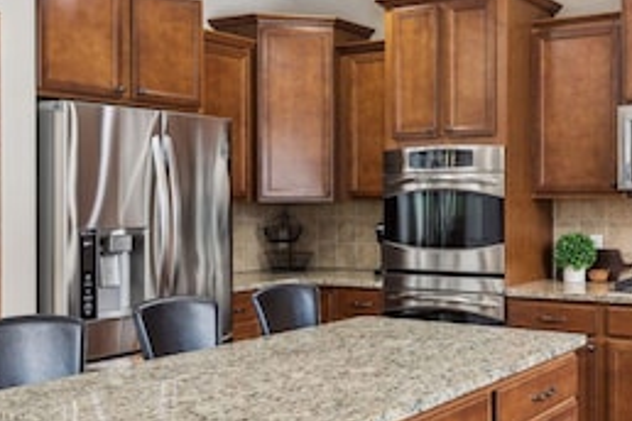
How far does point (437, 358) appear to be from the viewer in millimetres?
2233

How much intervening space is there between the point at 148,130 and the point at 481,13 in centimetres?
172

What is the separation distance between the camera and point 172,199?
3897 mm

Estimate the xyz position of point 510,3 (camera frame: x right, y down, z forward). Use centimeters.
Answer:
(100, -107, 410)

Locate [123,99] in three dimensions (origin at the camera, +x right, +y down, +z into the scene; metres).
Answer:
(-0.84, -0.51, 4.01)

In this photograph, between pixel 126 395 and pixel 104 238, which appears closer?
pixel 126 395

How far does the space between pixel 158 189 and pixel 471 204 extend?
1.49 metres

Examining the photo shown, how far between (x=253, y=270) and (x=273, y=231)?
28 cm

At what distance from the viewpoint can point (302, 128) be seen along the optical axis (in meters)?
5.02

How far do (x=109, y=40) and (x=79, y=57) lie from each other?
17 centimetres

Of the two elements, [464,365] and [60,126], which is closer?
[464,365]

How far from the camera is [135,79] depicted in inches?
159

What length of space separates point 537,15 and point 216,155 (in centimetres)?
185

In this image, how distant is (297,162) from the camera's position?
5029 millimetres

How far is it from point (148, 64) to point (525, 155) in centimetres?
190

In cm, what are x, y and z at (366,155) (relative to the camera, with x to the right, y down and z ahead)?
(32, -33, 502)

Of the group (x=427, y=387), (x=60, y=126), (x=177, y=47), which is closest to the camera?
(x=427, y=387)

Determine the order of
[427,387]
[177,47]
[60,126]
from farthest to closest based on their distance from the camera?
[177,47] → [60,126] → [427,387]

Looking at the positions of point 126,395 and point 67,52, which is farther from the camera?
point 67,52

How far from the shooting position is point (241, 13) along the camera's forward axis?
17.6ft

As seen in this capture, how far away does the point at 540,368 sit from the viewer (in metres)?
2.33

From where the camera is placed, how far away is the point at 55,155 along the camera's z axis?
11.8 ft

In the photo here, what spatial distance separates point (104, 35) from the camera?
392 centimetres
